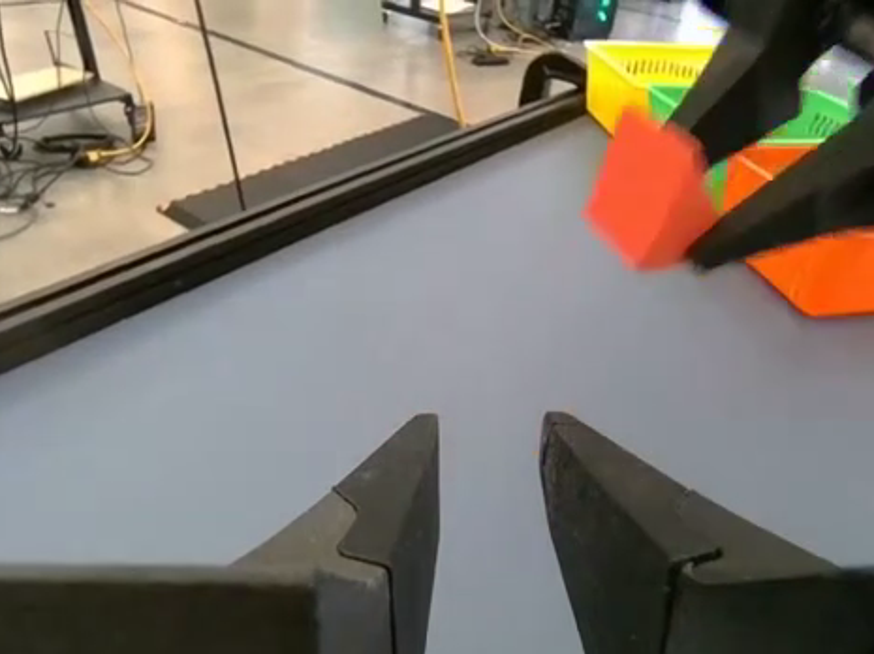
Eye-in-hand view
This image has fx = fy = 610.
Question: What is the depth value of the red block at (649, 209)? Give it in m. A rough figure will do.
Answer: 0.17 m

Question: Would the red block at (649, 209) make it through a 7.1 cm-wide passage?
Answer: yep

